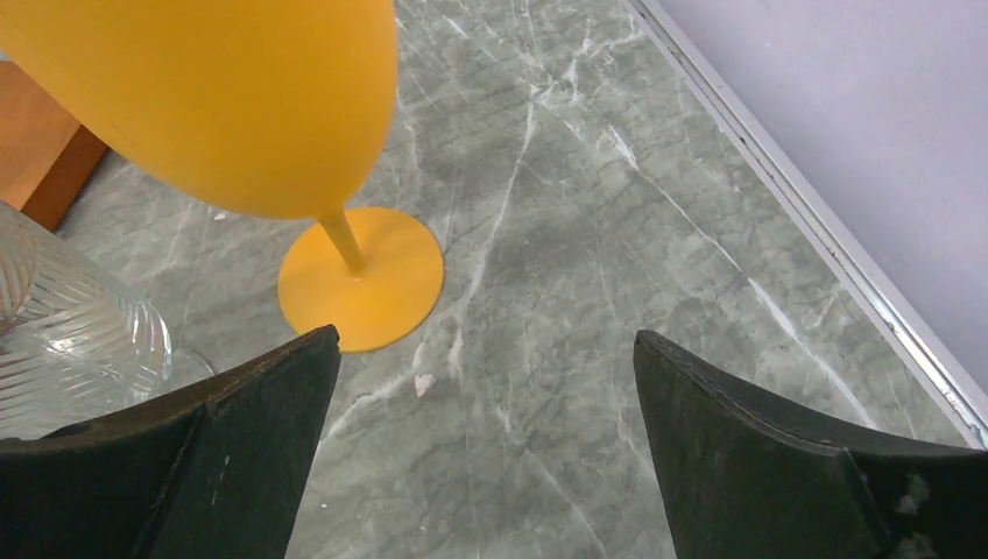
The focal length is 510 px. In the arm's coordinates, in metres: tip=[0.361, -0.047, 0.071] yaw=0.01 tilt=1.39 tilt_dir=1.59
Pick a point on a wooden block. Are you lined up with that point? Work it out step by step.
Wooden block: pixel (53, 150)
Spot straight below the gripper: (492, 402)
Offset right in the image ≈ -0.210 m
Offset up in the image ≈ 0.112 m
Image right, in the arm's axes = (cos(yaw), sin(yaw)) = (cos(0.01), sin(0.01)) = (1.000, 0.010)
Image up, in the arm's axes = (-sin(yaw), cos(yaw)) = (-0.010, 1.000)
Move = offset right × image right + offset up × image up = -0.210 × (1.000, 0.010) + 0.112 × (-0.010, 1.000) = (-0.211, 0.110) m
Goal = tip + move = (0.361, -0.047) + (-0.211, 0.110) = (0.150, 0.063) m
Distance to move = √((-0.211)² + 0.110²) = 0.238 m
Lined up (within 0.02 m)? 0.238 ≥ 0.02, so no
